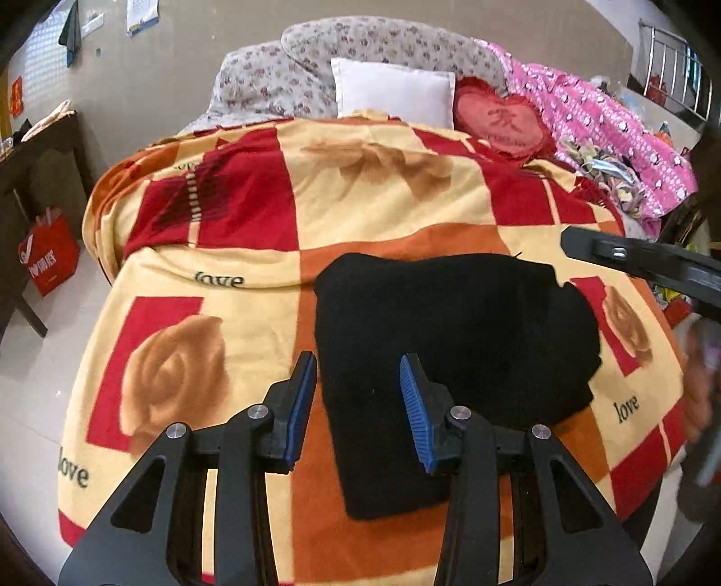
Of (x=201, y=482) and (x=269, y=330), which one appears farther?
(x=269, y=330)

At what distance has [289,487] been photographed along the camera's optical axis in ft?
0.457

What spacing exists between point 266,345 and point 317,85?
0.858m

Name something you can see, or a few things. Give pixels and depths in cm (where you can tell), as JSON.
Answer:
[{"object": "red bag", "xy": [49, 257]}, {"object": "red heart cushion", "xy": [499, 119], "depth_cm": 71.2}, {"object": "floral quilt", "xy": [360, 45]}, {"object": "black pants", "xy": [455, 361], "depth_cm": 17.2}, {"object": "dark table", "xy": [40, 167]}, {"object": "white pillow", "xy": [392, 93], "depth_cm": 65.6}]

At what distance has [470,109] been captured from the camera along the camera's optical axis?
0.736m

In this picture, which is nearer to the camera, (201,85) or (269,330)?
(269,330)

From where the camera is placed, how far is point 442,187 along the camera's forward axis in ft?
1.059

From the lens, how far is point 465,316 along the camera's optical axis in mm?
184

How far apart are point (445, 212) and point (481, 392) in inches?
8.80

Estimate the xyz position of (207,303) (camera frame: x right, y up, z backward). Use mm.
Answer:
(-135, -7, -227)

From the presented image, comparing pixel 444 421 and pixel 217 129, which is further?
pixel 217 129

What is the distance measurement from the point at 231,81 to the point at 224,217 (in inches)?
28.89

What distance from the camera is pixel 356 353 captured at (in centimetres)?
17.2

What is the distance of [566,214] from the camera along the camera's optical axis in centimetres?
34.7

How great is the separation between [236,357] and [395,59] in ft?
3.275

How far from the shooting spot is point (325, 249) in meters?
0.279

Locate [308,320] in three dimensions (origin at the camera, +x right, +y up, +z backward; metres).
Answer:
(-0.040, -0.021, -0.225)

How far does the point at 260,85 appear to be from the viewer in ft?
2.186
